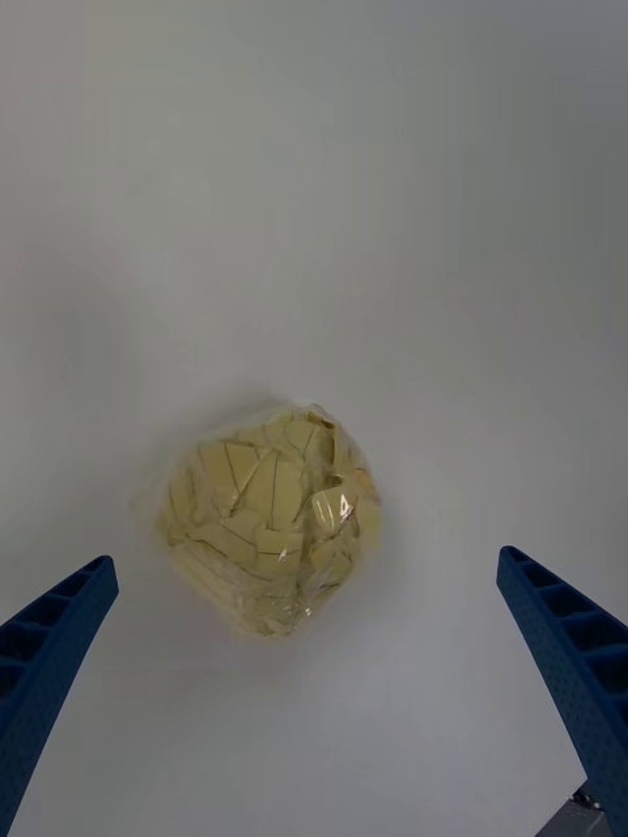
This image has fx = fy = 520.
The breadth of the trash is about 58 millimetres.
